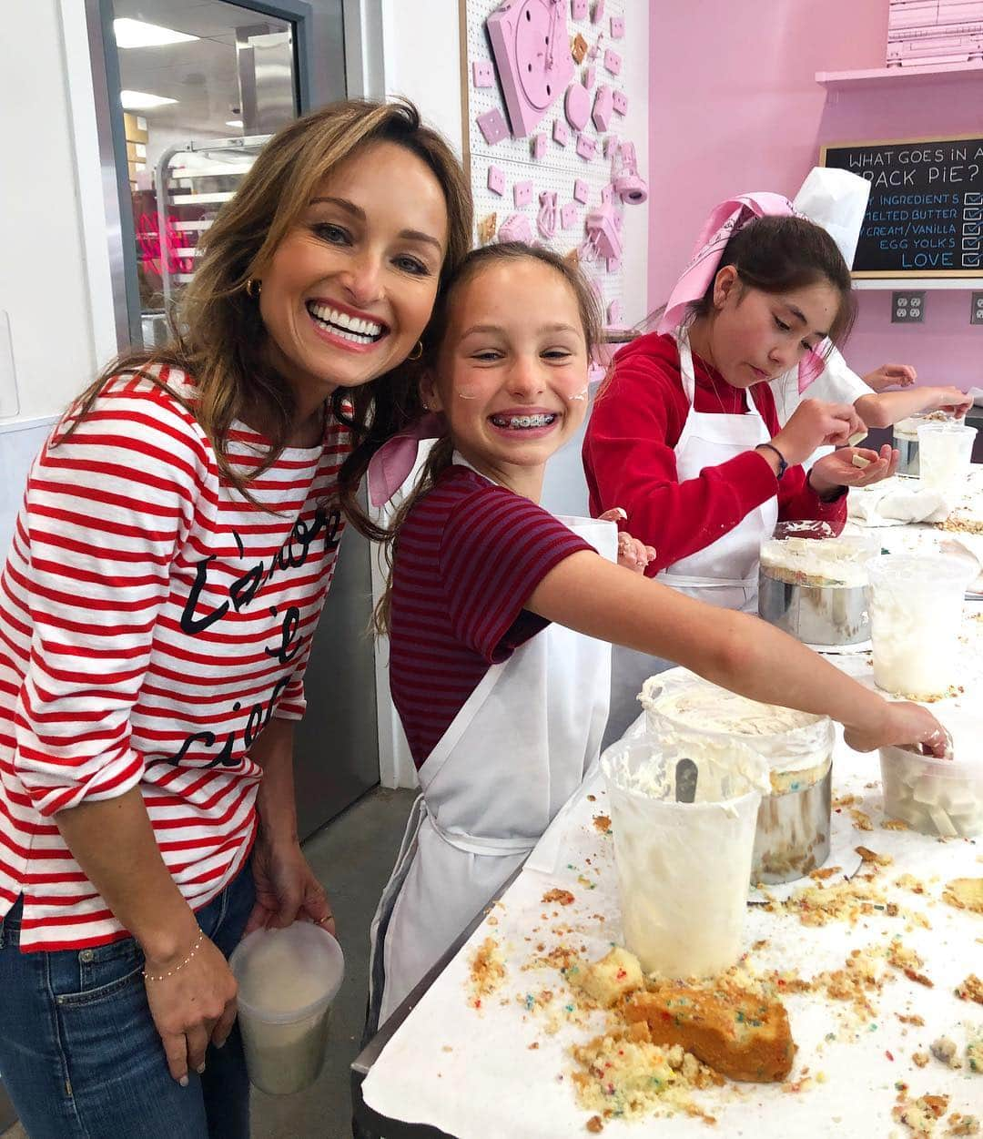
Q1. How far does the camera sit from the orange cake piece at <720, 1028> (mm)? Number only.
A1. 950

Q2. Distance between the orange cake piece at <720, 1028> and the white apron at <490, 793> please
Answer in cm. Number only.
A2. 36

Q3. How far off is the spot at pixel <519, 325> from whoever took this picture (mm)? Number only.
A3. 1250

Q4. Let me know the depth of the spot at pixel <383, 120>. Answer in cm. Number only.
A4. 117

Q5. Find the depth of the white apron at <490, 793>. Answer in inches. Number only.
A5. 50

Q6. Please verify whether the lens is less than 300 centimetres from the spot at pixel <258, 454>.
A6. Yes

